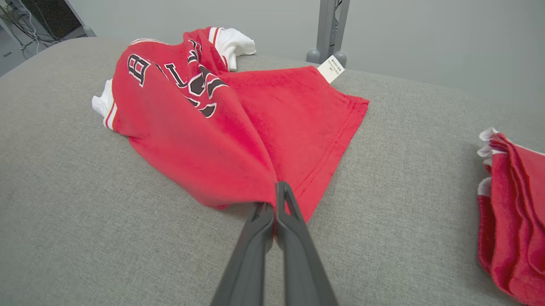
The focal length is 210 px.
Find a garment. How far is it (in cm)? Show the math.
Position in the image: (275, 124)
Opposite edges: (118, 61), (331, 174)
Span in pixels = √((331 − 118)² + (174 − 61)²) = 241 px
Actual span ≈ 26.2 cm
Distance from the camera = focal length × actual span ÷ span in pixels = 210 × 26.2 ÷ 241 = 22.8 cm
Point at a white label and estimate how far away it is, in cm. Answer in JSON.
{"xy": [330, 68], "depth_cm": 26.2}
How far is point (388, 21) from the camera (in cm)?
47.8
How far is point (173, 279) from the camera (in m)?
0.168
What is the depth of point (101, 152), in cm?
24.5
